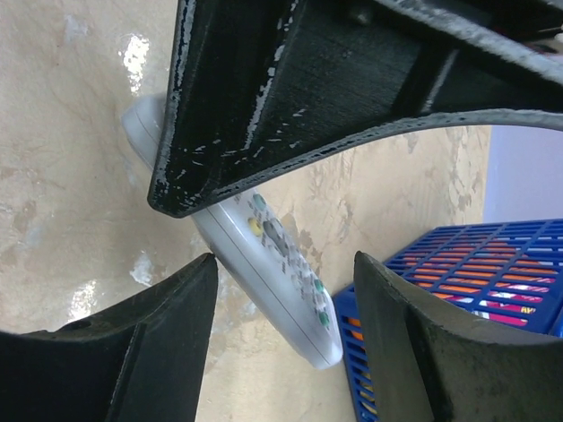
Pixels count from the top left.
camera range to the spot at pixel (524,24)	3.5 inches
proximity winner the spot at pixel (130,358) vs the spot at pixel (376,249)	the spot at pixel (130,358)
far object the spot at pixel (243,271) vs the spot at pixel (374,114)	the spot at pixel (243,271)
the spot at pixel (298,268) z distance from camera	6.0 inches
